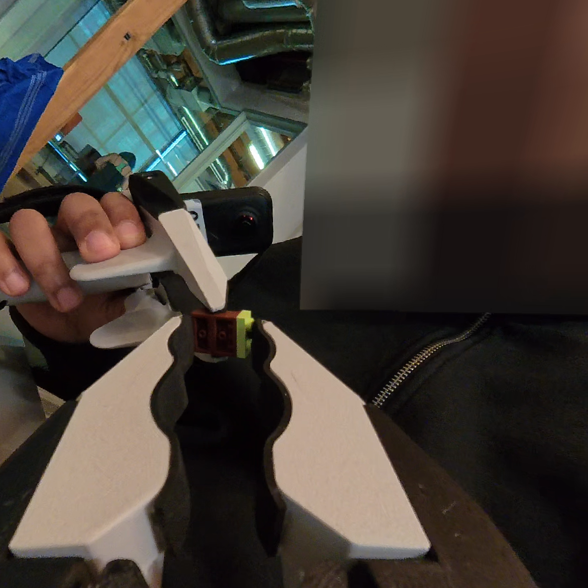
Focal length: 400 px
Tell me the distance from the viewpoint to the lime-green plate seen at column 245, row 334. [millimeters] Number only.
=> 142
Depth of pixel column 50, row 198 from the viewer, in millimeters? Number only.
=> 203
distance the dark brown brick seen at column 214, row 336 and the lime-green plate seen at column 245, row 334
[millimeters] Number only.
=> 12
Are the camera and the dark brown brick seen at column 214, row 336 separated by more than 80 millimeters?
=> yes
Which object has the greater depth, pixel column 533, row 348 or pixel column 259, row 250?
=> pixel column 259, row 250
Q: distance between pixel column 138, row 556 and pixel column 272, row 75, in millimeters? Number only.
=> 4577
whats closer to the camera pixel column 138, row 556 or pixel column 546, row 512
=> pixel column 138, row 556
